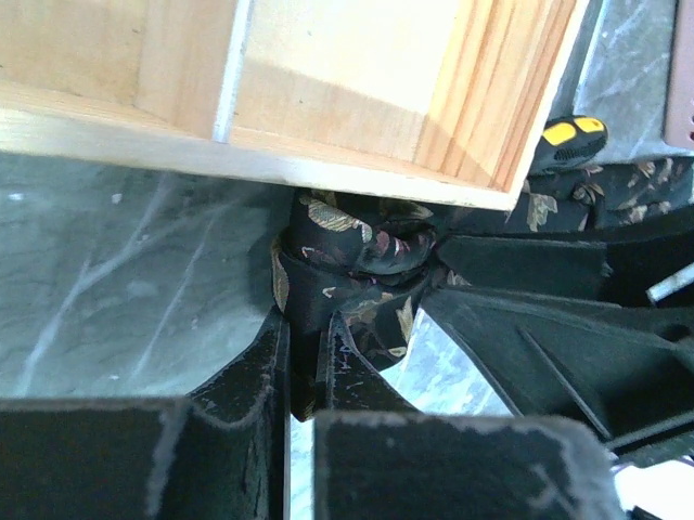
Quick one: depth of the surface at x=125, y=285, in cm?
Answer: Around 13.5cm.
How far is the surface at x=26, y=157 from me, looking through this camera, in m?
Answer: Depth: 0.108m.
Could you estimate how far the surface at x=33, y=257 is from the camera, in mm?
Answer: Around 116mm.
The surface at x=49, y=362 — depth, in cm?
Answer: Approximately 12.9cm.
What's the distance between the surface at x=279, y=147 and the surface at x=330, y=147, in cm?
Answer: Around 4.5cm, point to point.
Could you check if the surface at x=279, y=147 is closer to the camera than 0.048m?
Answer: No
